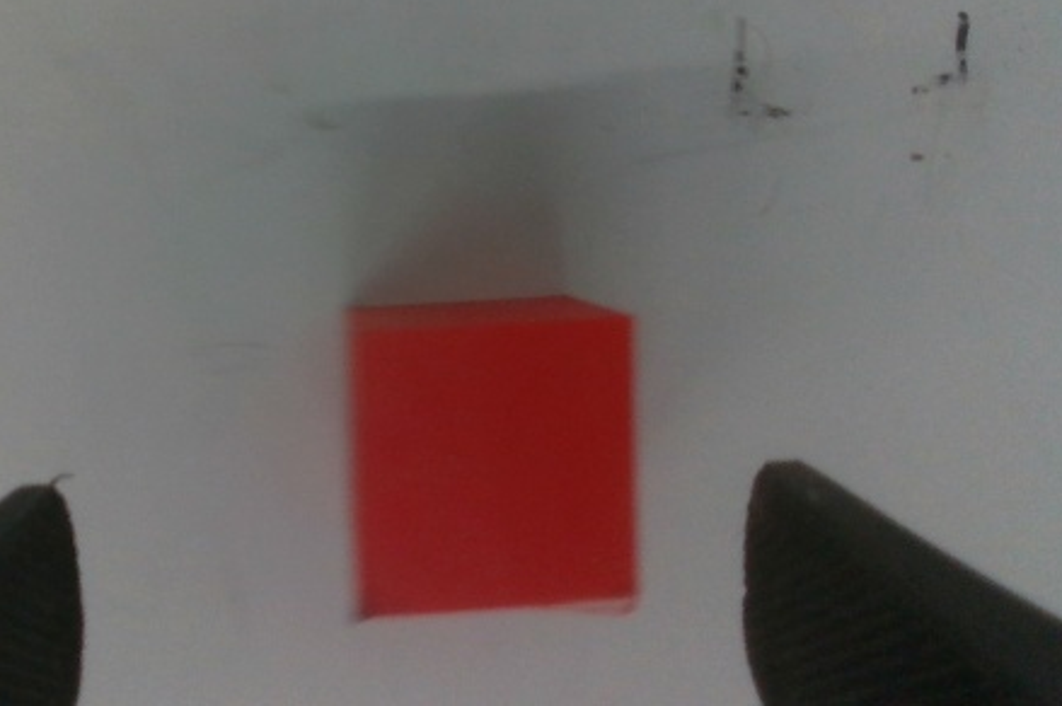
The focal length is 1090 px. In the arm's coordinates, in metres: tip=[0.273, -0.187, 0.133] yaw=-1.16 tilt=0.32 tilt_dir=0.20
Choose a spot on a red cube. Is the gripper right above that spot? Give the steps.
Red cube: pixel (494, 460)
Where the gripper would land: (389, 428)
Error right in the picture ~ 0.017 m
Error up in the picture ~ -0.006 m
Picture right, in the arm's axes = (cos(yaw), sin(yaw)) = (cos(-1.16), sin(-1.16)) = (0.399, -0.917)
Picture up, in the arm's axes = (-sin(yaw), cos(yaw)) = (0.917, 0.399)
Move = error right * picture right + error up * picture up = 0.017 * (0.399, -0.917) + (-0.006) * (0.917, 0.399) = (0.001, -0.018) m
Goal = tip + move = (0.273, -0.187) + (0.001, -0.018) = (0.274, -0.205) m
Distance to move = sqrt(0.001**2 + (-0.018)**2) = 0.018 m
Lined up (within 0.02 m)? 0.018 < 0.02, so yes
